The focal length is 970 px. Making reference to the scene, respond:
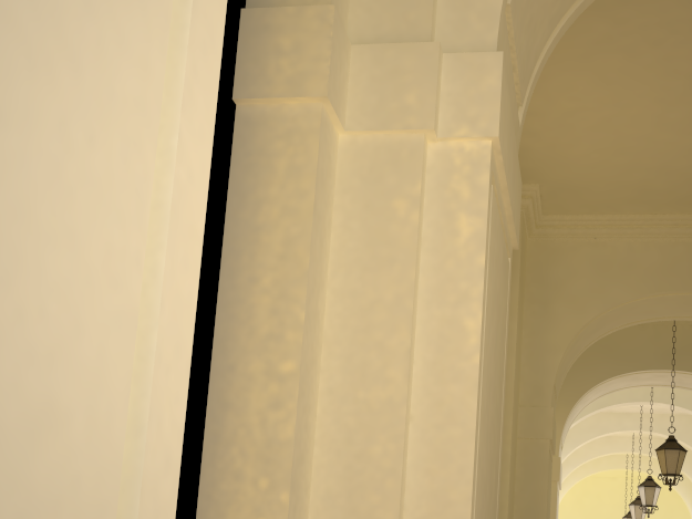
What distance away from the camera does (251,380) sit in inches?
161

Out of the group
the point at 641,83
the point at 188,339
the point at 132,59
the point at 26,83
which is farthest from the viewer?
the point at 641,83

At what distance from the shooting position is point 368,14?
4.89 m

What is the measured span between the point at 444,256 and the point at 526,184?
26.7 ft

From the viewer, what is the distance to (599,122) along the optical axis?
10.7 meters

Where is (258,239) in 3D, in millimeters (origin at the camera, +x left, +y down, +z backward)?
(373, -77, -4295)

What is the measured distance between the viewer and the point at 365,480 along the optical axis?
413 cm

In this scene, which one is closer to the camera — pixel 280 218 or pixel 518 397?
pixel 280 218

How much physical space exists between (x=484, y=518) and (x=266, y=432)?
130 centimetres

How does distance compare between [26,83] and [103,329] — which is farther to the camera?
[103,329]

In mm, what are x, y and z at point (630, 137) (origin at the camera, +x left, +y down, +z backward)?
(-3155, -1333, -10995)

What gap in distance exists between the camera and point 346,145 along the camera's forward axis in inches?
185

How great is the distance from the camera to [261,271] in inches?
167

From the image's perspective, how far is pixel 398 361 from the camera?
168 inches

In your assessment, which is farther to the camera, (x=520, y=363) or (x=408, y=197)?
(x=520, y=363)

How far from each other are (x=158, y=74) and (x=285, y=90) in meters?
3.33

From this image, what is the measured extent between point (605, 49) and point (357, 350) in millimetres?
6094

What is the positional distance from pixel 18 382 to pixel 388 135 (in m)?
3.89

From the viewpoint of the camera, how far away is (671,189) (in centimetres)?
1213

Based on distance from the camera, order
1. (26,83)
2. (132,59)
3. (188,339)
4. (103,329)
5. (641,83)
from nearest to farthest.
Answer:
(26,83) < (103,329) < (132,59) < (188,339) < (641,83)

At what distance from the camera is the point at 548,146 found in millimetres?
11377

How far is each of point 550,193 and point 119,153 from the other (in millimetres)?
11866

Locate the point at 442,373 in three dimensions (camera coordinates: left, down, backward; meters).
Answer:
(-0.43, 0.50, -4.32)
